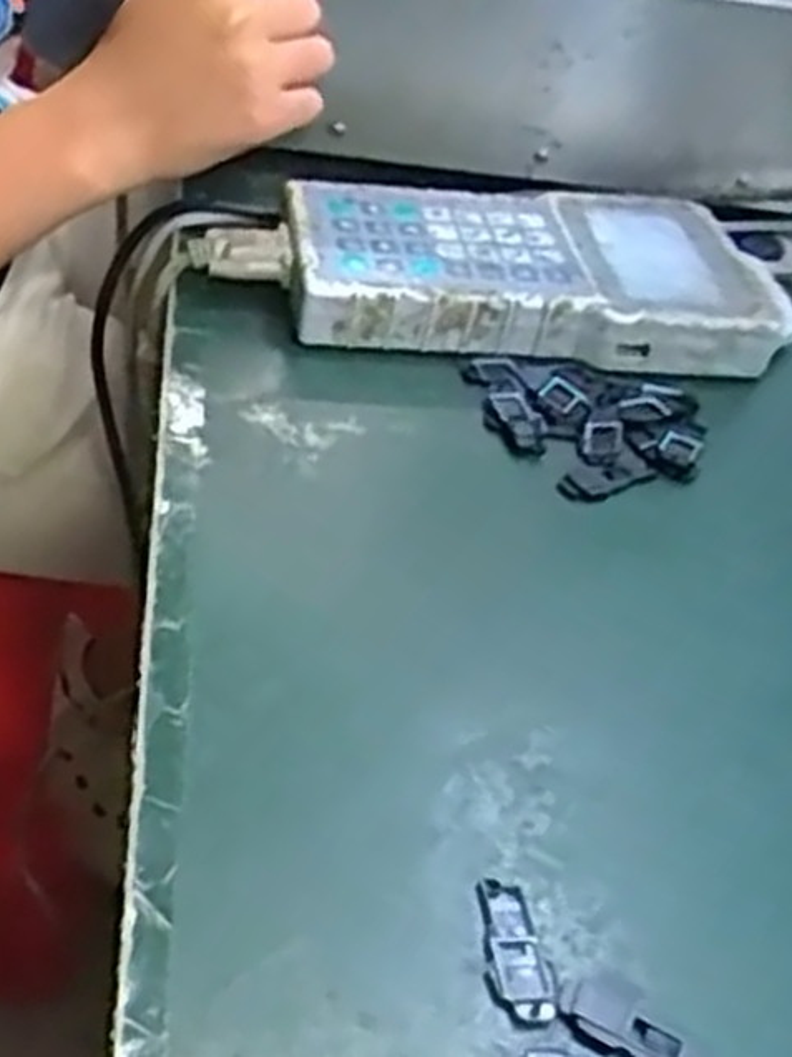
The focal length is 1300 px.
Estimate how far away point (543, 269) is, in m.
0.556
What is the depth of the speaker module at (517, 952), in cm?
34.0
